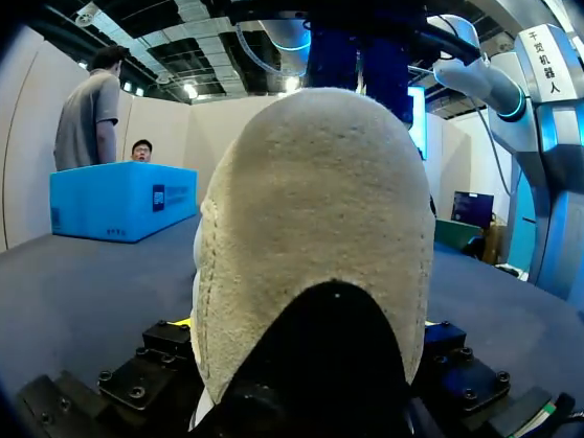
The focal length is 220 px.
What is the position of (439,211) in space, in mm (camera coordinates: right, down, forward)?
(1711, -101, 2178)

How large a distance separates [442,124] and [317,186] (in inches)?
113.64

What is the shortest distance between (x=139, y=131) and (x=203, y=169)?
942 mm

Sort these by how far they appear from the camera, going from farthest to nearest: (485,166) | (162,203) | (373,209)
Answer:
(485,166)
(162,203)
(373,209)

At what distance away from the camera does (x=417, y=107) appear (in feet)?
4.706

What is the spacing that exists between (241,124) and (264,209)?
2.526m

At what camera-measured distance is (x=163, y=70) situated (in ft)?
11.667

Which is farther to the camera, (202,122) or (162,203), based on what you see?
(202,122)

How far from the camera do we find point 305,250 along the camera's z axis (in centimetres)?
5.9

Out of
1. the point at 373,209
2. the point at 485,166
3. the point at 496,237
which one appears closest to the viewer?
the point at 373,209

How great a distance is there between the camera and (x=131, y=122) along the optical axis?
5.924 feet

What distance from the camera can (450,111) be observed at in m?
2.908

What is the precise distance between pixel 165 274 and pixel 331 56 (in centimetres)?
25.5

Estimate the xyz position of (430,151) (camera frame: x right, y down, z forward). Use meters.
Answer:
(1.522, -0.776, 2.028)

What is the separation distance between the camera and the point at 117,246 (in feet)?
0.949

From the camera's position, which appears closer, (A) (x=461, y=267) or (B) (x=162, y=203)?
(A) (x=461, y=267)

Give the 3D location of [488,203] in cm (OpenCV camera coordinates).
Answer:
(200.0, -18.8, 160.2)

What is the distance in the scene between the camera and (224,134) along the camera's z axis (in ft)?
7.599

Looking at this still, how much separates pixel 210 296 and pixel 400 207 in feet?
0.208

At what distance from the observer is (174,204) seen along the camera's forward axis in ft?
1.614

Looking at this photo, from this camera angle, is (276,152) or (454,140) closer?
(276,152)

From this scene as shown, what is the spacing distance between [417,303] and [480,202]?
2.558 metres

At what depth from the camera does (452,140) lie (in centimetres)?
210.0
